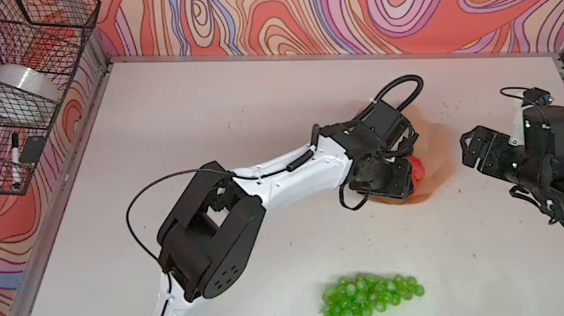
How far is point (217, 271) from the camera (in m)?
0.519
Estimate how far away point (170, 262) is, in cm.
55.5
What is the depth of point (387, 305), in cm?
82.2
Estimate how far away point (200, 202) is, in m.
0.542
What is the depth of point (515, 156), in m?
0.711
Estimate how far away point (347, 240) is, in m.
0.931
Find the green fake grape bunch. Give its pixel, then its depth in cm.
(351, 299), 80.9 cm
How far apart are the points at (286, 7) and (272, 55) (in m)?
0.154
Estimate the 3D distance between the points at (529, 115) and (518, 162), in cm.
8.7
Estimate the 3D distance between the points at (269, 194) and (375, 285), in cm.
37.6
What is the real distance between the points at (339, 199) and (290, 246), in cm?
19.7
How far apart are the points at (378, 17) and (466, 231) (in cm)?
54.1
